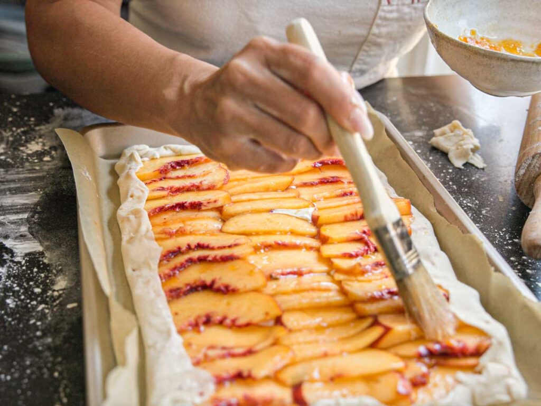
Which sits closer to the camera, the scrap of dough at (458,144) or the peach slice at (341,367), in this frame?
Going with the peach slice.
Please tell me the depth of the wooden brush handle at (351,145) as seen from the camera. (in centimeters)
About 45.1 cm.
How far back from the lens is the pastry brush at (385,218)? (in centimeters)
45.4 cm.
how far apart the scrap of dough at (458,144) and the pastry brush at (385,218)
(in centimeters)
26.9 cm
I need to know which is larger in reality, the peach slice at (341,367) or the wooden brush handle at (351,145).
the wooden brush handle
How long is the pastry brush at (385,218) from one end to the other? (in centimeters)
Best guess, 19.8 cm.
